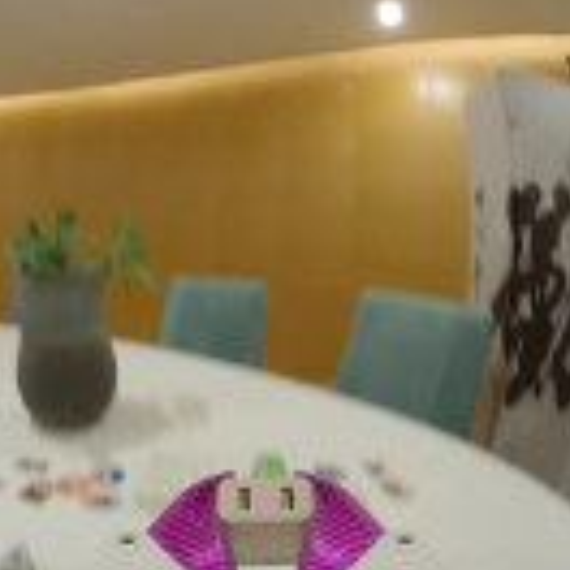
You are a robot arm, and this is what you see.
Input: Is the spot at <157, 45> less than 500 cm out from the lens? Reply YES or NO.
Output: YES.
Input: Find the distance between the spot at <23, 386> and the camera.
Output: 50.3 cm.
Input: For this image, is the camera closer to the spot at <53, 472> or not, when compared with the spot at <62, 559>? Reply YES or NO.
Output: NO.
